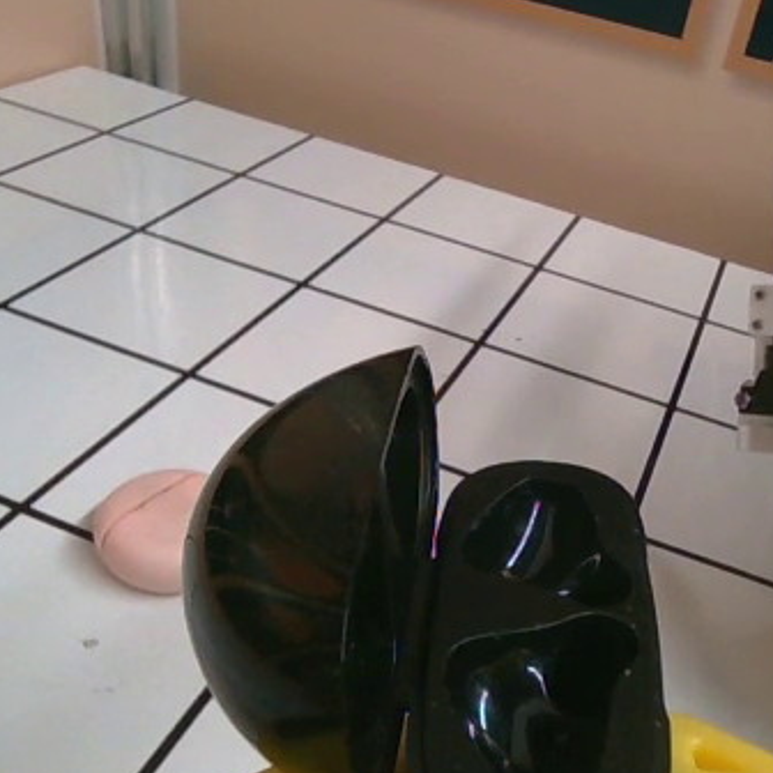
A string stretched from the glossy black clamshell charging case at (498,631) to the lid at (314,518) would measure 0.02 m.
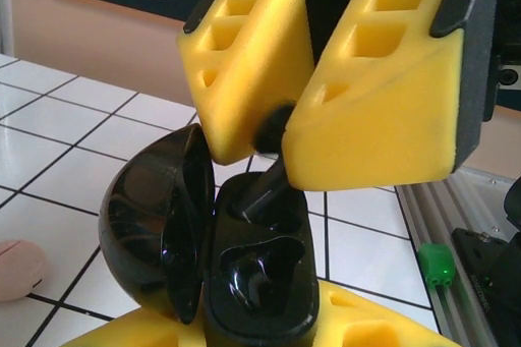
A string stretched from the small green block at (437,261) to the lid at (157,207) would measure 0.42 m.
